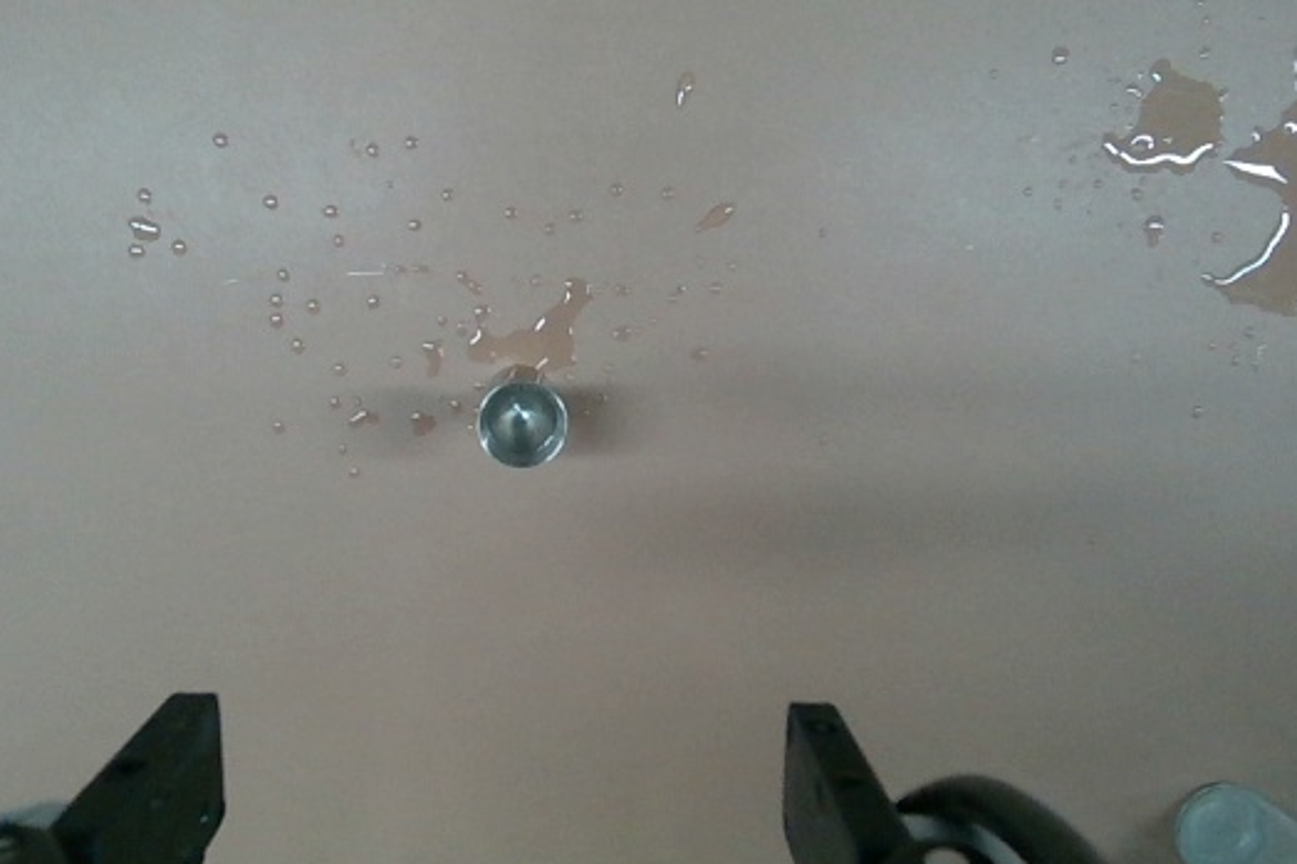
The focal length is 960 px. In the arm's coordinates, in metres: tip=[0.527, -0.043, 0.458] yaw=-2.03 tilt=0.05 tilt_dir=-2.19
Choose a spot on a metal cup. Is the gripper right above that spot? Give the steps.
Metal cup: at (521, 412)
Going straight down, the gripper lands at: (512, 440)
Gap right in the image ≈ 0.005 m
Gap up in the image ≈ 0.015 m
Image right, in the arm's axes = (cos(yaw), sin(yaw)) = (cos(-2.03), sin(-2.03)) = (-0.443, -0.896)
Image up, in the arm's axes = (-sin(yaw), cos(yaw)) = (0.896, -0.443)
Move = gap right × image right + gap up × image up = 0.005 × (-0.443, -0.896) + 0.015 × (0.896, -0.443) = (0.011, -0.011) m
New position = tip + move = (0.527, -0.043) + (0.011, -0.011) = (0.538, -0.054) m
Distance to move = √(0.011² + (-0.011)²) = 0.016 m
Lined up (within 0.02 m)? 0.016 < 0.02, so yes
